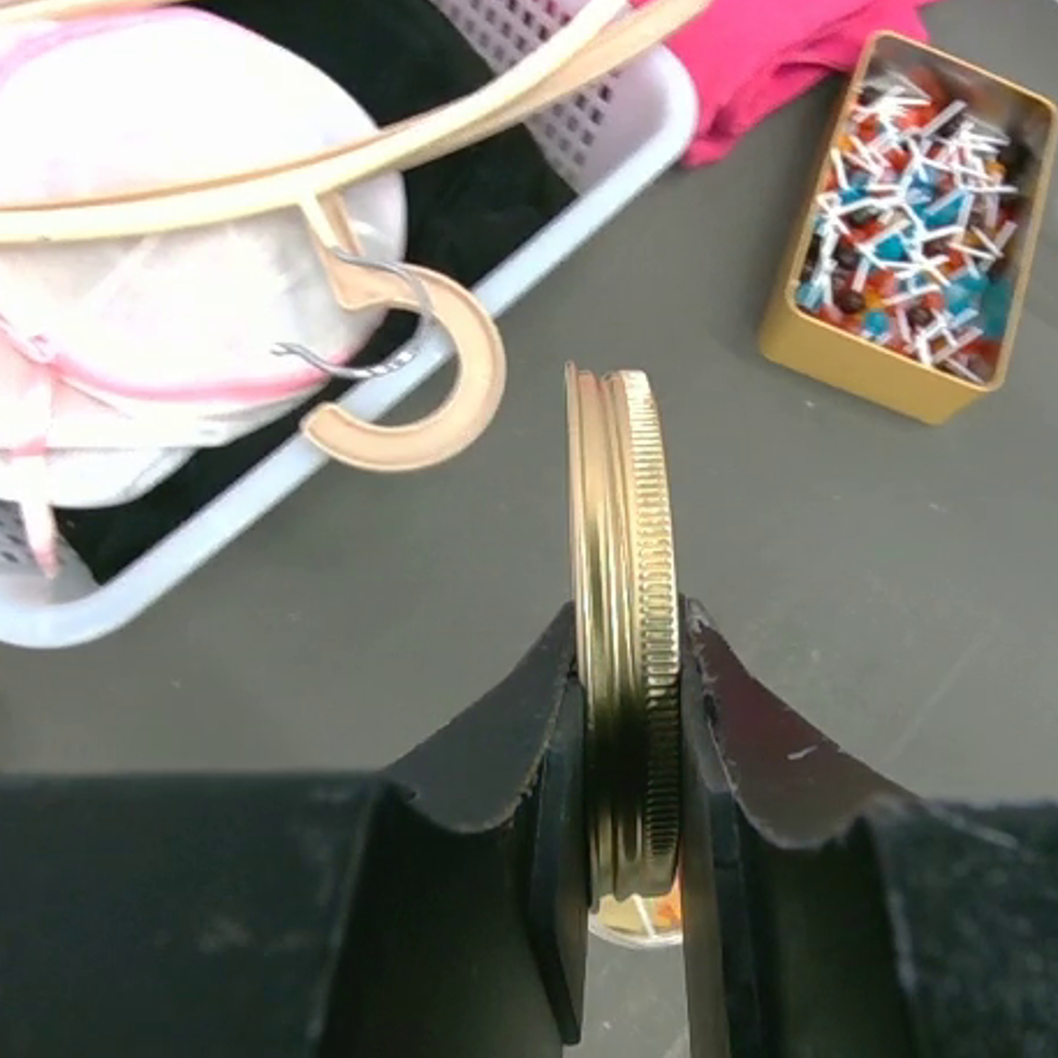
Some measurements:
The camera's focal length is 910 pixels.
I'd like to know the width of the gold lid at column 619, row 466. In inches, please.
0.5 inches
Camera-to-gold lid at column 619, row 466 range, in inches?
4.5 inches
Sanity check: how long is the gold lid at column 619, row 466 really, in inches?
2.7 inches
